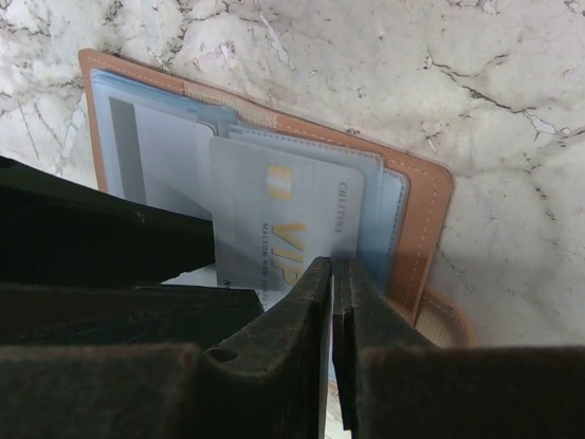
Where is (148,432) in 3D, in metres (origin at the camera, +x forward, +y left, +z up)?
(0.032, 0.009, -0.014)

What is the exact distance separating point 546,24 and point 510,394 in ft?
0.304

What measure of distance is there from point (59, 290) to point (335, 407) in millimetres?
120

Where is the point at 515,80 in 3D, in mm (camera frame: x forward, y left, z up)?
(101, -53, 33)

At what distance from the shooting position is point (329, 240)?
0.150 meters

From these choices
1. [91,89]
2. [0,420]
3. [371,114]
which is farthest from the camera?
[91,89]

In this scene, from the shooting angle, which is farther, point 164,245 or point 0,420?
point 164,245

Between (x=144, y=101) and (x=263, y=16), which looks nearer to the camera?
(x=263, y=16)

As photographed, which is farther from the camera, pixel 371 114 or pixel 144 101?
pixel 144 101

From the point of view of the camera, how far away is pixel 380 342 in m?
0.079

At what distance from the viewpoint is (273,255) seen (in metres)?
0.164

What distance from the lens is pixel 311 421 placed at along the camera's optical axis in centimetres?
9.0

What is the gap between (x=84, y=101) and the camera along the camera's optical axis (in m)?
0.222

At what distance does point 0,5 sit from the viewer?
0.234 metres

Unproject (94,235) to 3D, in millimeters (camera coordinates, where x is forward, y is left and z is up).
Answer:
(156, 62, -5)

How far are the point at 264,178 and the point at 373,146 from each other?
0.041 meters

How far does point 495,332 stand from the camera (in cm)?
13.1

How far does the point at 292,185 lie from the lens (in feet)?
0.497

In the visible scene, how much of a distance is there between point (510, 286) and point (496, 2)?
0.074 meters

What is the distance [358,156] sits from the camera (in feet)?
0.443

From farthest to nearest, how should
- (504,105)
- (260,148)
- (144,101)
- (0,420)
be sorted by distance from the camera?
(144,101)
(260,148)
(504,105)
(0,420)

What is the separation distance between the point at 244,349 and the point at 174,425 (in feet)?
0.149

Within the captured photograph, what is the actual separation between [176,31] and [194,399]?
157 millimetres
